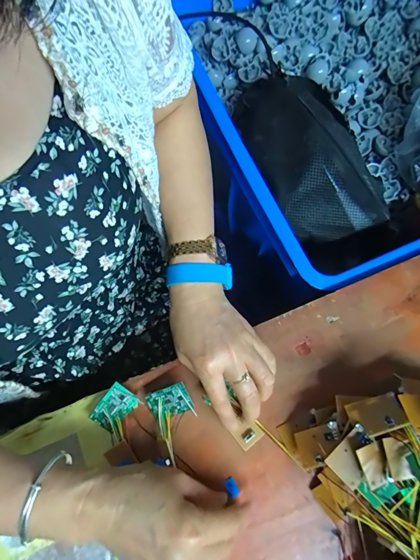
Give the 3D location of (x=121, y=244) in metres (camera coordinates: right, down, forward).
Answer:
(-0.070, -0.028, 0.262)

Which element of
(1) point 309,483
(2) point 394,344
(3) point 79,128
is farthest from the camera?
(2) point 394,344

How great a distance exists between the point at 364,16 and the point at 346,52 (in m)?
0.093

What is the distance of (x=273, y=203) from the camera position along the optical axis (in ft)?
1.384

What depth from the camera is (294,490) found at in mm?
318

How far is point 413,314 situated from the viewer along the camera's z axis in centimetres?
36.9

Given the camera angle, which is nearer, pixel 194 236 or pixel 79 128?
pixel 79 128

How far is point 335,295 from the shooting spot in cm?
37.5

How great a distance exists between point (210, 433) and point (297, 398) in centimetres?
9.7

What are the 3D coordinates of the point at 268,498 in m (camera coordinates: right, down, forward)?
(0.056, 0.210, 0.316)

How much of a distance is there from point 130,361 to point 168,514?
216 millimetres

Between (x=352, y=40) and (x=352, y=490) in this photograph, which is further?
(x=352, y=40)

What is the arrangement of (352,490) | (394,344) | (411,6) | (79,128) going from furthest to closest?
(411,6)
(394,344)
(352,490)
(79,128)

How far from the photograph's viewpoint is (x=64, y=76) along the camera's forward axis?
18.1cm

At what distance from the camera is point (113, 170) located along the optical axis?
0.234 metres

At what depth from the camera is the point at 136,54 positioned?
224 mm

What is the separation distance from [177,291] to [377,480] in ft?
0.760

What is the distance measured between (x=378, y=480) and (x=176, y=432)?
0.595ft

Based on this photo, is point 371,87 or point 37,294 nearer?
point 37,294

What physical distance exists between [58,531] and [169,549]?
0.085m

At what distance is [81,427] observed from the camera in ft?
1.096

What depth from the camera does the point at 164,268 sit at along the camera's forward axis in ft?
1.602

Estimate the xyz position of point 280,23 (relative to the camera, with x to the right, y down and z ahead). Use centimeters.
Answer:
(12.3, -45.1, 57.9)
